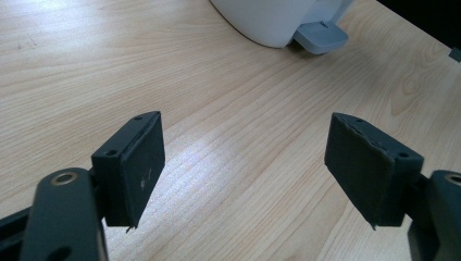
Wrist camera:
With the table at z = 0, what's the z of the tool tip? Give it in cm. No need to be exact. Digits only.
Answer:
7
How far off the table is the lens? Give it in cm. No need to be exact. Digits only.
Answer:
16
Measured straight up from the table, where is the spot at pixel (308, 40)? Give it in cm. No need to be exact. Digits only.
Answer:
3
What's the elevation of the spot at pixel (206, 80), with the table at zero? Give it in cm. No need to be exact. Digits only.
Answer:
0
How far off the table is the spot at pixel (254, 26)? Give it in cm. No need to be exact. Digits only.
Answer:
2
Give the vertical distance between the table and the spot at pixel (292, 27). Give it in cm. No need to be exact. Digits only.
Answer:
3
